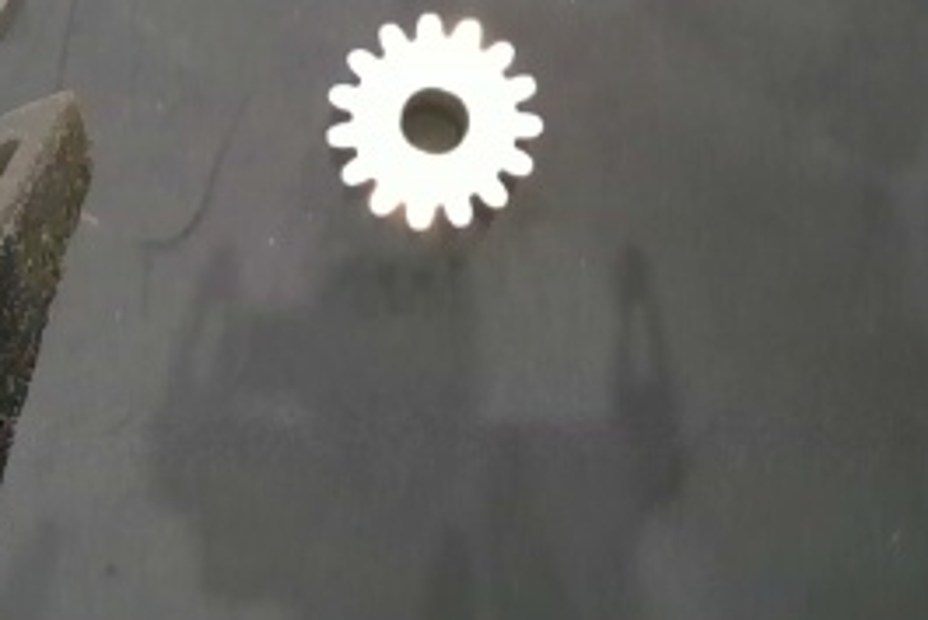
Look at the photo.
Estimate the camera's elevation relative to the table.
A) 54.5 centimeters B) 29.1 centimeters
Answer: B
